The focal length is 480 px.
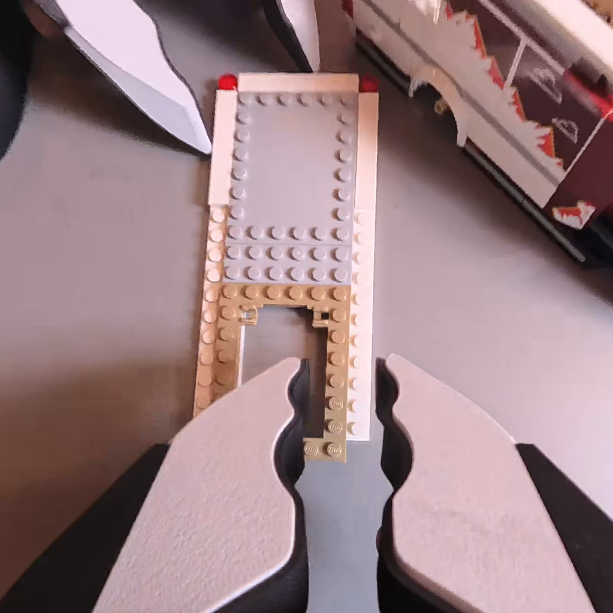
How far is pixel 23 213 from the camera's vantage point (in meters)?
0.214

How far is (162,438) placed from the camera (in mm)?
177

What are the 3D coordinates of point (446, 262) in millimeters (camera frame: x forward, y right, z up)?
(189, 55, 14)

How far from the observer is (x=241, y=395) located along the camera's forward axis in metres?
0.109

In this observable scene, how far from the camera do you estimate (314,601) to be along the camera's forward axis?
5.97 inches

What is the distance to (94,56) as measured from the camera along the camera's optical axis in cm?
18.4

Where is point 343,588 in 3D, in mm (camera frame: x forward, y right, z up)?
(152, 13, -99)

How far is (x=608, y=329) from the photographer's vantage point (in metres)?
0.173

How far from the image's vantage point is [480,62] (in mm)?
166

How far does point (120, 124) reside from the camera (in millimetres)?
223

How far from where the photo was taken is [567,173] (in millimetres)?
161
